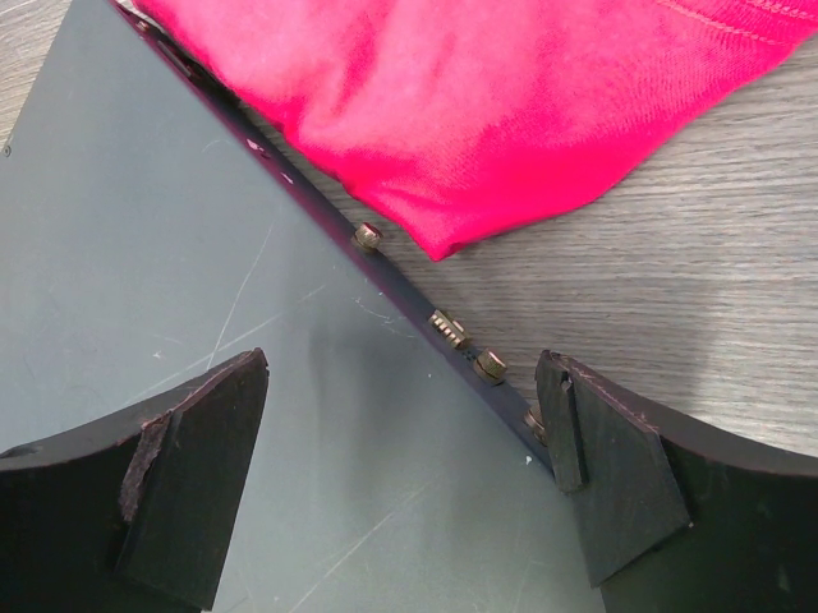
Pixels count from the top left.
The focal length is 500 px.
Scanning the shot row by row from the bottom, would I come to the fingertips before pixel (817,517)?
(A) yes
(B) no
(B)

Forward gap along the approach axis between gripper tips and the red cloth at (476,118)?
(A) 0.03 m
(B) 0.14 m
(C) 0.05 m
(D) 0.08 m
(D)

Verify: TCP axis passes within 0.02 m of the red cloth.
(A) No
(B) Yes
(A)

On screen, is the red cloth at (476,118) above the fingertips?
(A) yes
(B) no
(A)

